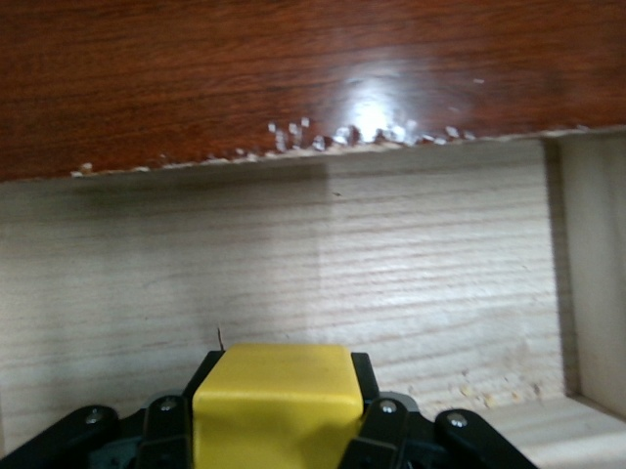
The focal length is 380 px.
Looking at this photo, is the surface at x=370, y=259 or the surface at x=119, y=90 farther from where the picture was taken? the surface at x=370, y=259
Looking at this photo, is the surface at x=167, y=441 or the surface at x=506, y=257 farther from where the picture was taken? the surface at x=506, y=257
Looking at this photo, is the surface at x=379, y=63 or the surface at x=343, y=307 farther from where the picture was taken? the surface at x=343, y=307
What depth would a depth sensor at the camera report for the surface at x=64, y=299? about 185 mm
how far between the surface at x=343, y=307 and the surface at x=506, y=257 about 92 mm
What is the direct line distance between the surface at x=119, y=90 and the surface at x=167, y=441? about 96 mm
